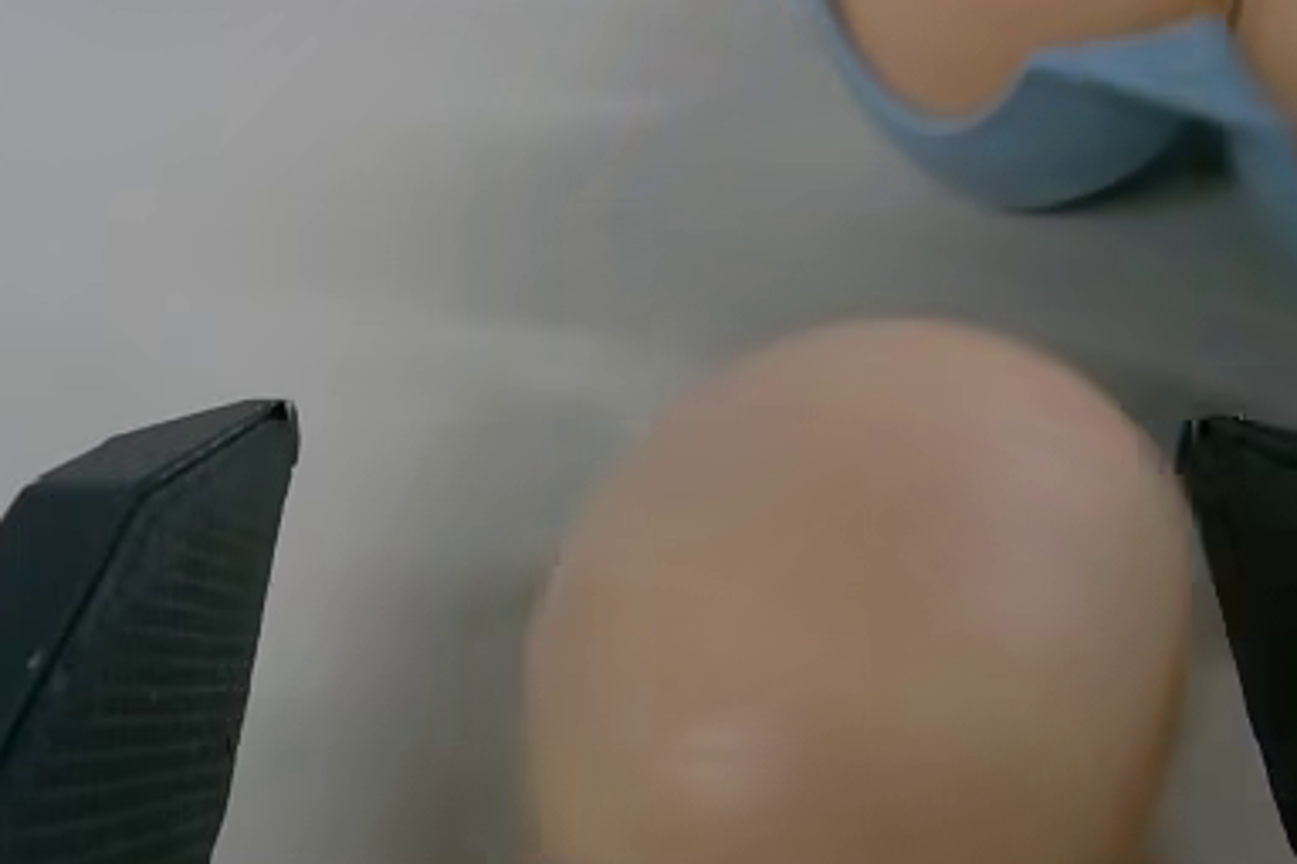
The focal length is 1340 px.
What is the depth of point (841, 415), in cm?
8.5
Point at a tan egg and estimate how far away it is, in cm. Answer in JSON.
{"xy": [858, 638], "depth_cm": 7.4}
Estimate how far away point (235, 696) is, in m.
0.088
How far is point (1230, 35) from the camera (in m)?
0.123
